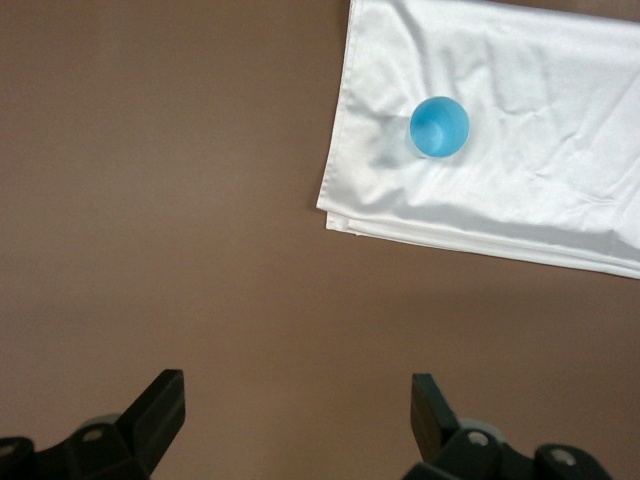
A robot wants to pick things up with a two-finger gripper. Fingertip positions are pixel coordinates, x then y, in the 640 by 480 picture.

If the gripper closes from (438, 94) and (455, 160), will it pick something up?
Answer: Yes

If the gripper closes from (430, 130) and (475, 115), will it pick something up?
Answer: Yes

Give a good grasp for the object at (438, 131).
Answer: [[414, 104], [453, 157]]

